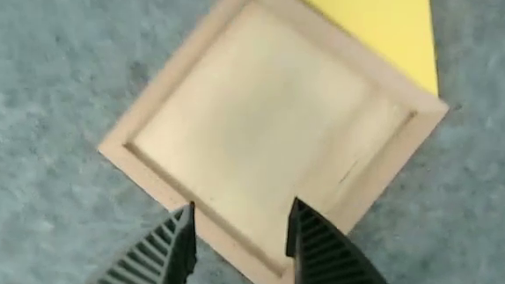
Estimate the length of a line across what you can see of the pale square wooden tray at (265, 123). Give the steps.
Real size ≈ 11.8 cm
Edge pixels: (177, 49), (368, 208)
Size in pixels = sqrt((368 - 177)^2 + (208 - 49)^2) = 249 px
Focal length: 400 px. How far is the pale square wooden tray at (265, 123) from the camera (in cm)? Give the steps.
Depth = focal length * real size / size in pixels = 400 * 11.8 / 249 = 19.0 cm
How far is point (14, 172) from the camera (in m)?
0.209
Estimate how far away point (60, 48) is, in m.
0.214
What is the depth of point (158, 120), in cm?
20.1
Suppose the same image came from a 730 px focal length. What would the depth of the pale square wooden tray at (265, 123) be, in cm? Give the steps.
Depth = focal length * real size / size in pixels = 730 * 11.8 / 249 = 34.6 cm
